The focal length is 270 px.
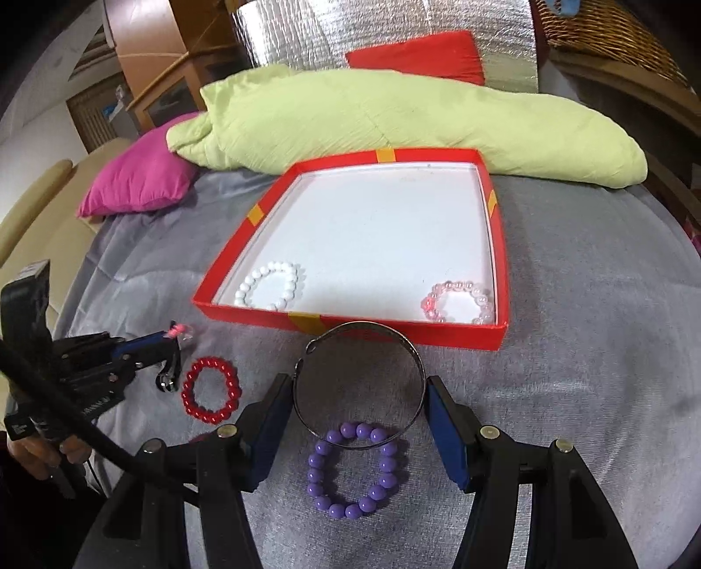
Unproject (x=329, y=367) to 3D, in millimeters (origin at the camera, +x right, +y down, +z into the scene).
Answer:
(-18, 40, 180)

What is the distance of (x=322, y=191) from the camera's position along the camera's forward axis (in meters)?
0.327

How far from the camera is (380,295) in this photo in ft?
0.660

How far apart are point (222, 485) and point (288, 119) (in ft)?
1.367

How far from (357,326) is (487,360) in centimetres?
8.6

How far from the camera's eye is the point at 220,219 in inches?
14.92

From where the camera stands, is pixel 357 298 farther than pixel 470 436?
Yes

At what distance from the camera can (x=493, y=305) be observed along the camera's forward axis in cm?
16.9

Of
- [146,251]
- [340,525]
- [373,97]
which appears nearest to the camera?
[340,525]

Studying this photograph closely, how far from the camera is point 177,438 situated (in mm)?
169

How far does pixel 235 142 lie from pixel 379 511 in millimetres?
486

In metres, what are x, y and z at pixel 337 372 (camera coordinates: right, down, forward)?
(-0.012, 0.042, 0.176)

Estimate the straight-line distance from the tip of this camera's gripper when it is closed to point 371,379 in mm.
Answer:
40

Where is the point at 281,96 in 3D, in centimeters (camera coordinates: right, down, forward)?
(-11.2, -32.2, 30.2)

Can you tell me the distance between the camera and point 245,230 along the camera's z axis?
28.7cm

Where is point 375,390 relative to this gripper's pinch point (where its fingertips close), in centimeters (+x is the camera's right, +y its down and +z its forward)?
(1.1, 1.5, 3.3)

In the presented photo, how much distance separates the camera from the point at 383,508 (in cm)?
11.8

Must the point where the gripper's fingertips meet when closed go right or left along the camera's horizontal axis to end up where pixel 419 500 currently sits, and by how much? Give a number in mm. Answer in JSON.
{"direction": "right", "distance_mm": 34}

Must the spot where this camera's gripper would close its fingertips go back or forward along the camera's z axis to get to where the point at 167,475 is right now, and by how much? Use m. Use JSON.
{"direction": "back", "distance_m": 0.077}

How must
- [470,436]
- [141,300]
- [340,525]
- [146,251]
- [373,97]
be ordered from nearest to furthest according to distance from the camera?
[470,436] → [340,525] → [373,97] → [141,300] → [146,251]

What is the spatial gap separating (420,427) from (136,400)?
27.2 centimetres

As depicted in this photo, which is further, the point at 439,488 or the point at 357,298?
the point at 357,298

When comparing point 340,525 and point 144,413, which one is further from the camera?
point 144,413

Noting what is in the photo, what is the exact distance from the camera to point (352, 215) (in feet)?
0.903

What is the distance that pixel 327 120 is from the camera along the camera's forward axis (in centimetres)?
30.4

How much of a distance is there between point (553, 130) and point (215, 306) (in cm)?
43.4

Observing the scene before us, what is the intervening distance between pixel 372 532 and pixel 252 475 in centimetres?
9.6
